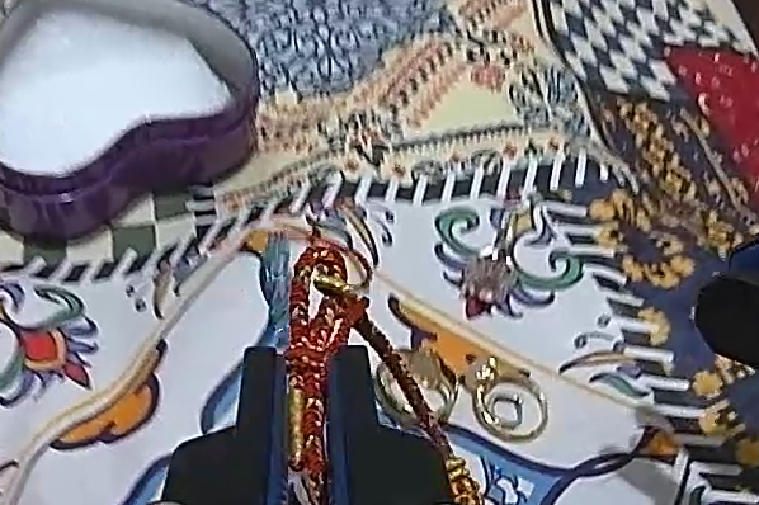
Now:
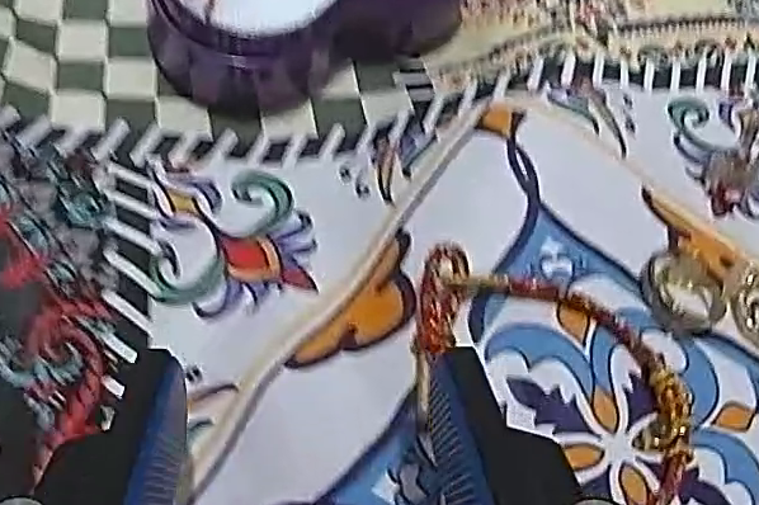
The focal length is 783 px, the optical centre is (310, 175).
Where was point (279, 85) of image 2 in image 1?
[81, 217]
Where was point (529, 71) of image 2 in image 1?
[295, 195]
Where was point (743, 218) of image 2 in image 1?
[500, 316]
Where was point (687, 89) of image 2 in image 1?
[459, 199]
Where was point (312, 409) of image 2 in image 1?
[68, 483]
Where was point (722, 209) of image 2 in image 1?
[478, 310]
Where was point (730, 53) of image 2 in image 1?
[509, 160]
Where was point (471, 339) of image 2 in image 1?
[203, 430]
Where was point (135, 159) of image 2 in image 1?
out of view
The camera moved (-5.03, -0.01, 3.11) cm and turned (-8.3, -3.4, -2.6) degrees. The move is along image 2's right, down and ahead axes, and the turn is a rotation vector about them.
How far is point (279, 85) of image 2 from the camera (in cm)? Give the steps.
Same point in image 1: (81, 217)
Lens distortion: too large to triangulate
Depth ≈ 21.3 cm
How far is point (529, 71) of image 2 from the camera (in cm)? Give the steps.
Same point in image 1: (295, 195)
Lens distortion: too large to triangulate
Depth ≈ 21.0 cm
